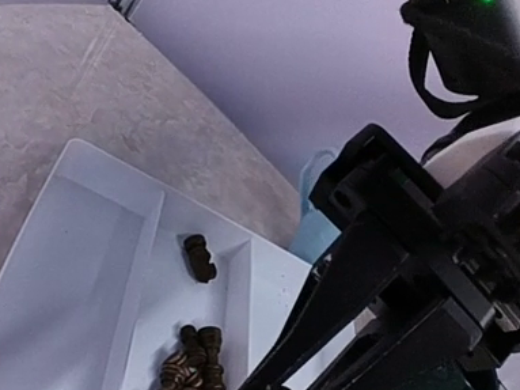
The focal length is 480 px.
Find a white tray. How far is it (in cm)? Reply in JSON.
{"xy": [94, 295], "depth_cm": 29.9}
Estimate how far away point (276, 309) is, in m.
0.398
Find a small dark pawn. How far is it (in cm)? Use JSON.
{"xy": [202, 271], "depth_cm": 36.2}
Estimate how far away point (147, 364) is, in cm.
29.1
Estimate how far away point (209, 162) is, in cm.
48.1
